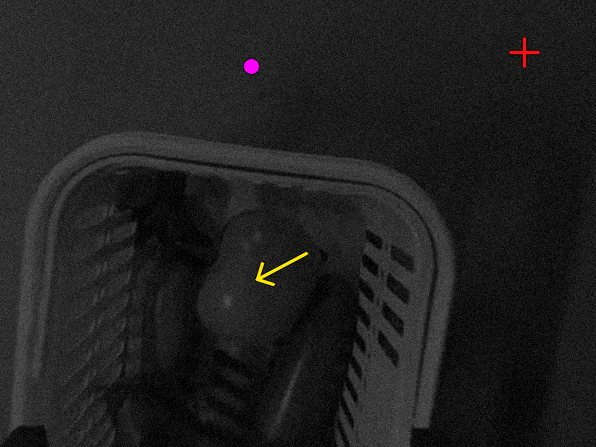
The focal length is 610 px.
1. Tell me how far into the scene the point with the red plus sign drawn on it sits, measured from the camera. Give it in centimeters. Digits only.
42.5
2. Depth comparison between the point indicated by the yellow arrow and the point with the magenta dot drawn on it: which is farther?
point with the magenta dot drawn on it
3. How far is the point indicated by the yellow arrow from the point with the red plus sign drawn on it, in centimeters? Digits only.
24.3
